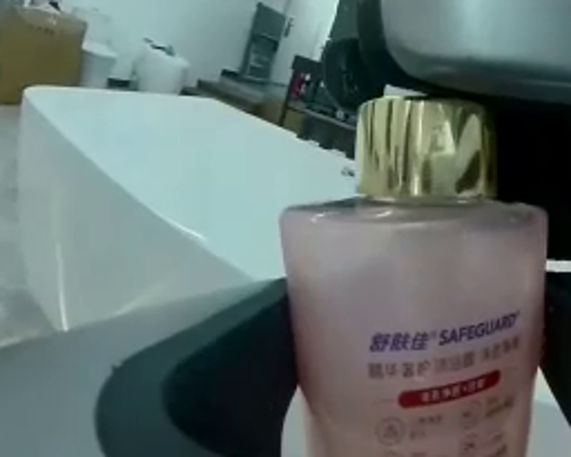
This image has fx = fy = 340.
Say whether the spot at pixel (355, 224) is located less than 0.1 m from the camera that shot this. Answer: yes
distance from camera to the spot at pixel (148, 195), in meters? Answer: 0.538 m
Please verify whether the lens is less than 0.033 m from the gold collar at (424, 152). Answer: no
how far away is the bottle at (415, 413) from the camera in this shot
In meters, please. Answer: 0.070 m
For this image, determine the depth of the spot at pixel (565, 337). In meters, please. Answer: 0.064 m
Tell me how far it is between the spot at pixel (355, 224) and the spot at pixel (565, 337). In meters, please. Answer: 0.058 m
